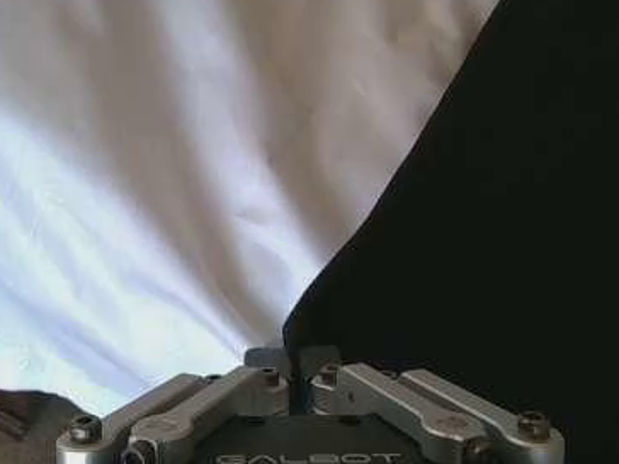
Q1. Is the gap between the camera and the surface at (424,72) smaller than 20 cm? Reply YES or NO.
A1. NO

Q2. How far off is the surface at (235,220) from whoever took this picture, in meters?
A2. About 0.300 m.

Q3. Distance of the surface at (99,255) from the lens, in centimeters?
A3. It's 29.0 cm away.

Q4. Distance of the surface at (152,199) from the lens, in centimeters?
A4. The camera is 28.8 cm from the surface at (152,199).

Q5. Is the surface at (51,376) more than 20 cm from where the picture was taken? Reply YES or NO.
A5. YES

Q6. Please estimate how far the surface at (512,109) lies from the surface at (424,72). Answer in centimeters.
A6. roughly 4.9 cm

